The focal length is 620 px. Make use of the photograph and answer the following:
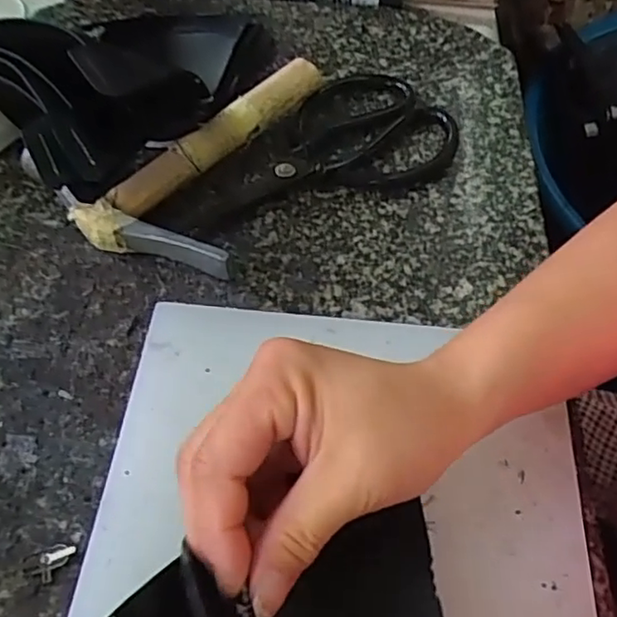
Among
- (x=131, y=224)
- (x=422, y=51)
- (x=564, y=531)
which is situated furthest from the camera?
(x=422, y=51)

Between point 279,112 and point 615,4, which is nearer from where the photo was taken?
point 279,112

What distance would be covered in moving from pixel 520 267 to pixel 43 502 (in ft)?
0.900

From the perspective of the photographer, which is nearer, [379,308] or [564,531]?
[564,531]

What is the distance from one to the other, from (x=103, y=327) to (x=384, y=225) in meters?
0.170

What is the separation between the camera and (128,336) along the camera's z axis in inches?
12.70

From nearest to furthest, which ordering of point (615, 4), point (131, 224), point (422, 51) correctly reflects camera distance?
1. point (131, 224)
2. point (422, 51)
3. point (615, 4)

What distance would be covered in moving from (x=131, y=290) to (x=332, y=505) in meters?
0.192

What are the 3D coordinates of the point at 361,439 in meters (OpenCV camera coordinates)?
(0.017, 0.041, 0.193)

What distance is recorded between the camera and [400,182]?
380 mm

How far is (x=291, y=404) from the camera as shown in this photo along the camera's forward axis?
0.191m

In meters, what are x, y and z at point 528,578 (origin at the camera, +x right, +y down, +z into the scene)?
(0.085, 0.104, 0.237)

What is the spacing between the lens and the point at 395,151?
40.2 centimetres

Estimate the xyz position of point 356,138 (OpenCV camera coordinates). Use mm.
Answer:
(31, -112, 404)

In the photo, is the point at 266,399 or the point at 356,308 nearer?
the point at 266,399

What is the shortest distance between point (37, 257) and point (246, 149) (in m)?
0.140

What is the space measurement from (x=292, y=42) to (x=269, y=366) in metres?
0.349

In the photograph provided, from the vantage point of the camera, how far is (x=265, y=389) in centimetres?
19.2

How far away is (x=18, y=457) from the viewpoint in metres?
0.284

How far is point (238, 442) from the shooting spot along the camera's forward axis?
0.187 metres

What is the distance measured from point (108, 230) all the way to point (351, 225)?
13.8 centimetres

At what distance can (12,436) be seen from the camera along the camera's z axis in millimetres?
290

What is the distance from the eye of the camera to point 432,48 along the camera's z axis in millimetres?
464
